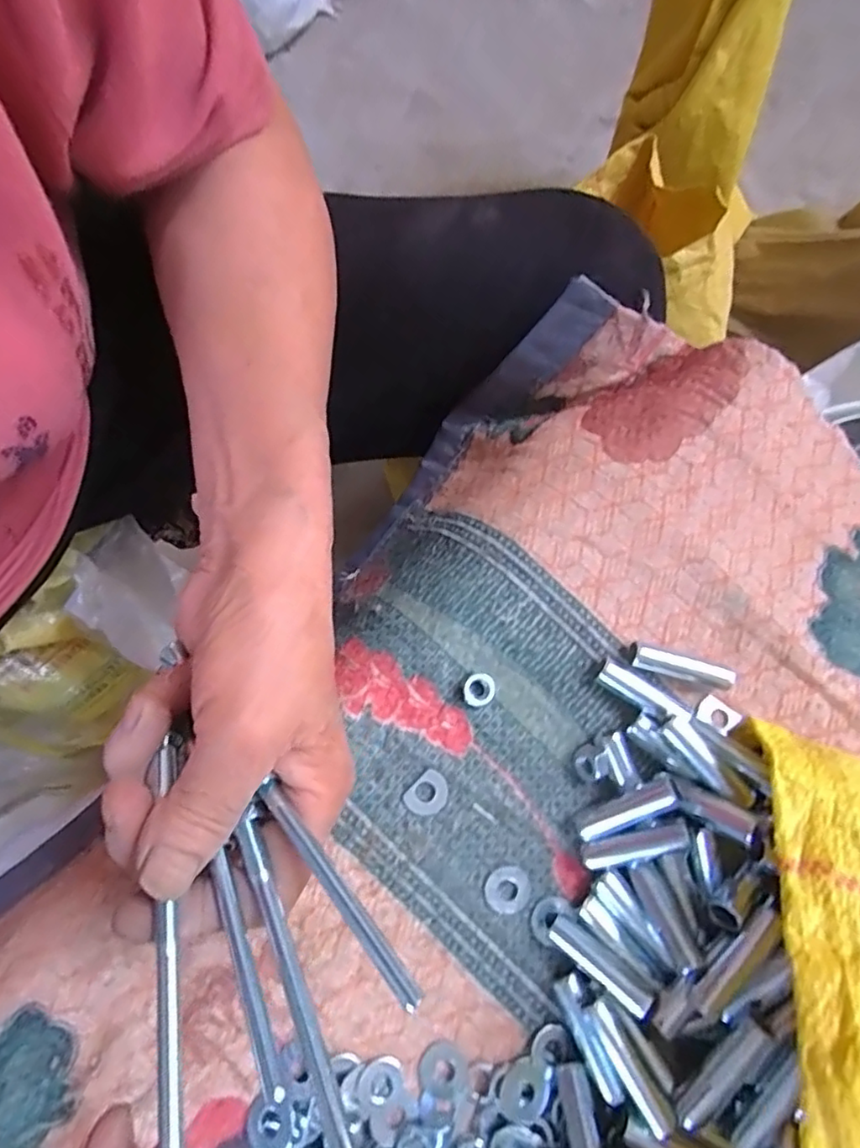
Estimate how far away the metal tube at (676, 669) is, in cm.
26.1
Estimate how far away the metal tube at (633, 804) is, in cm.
24.5
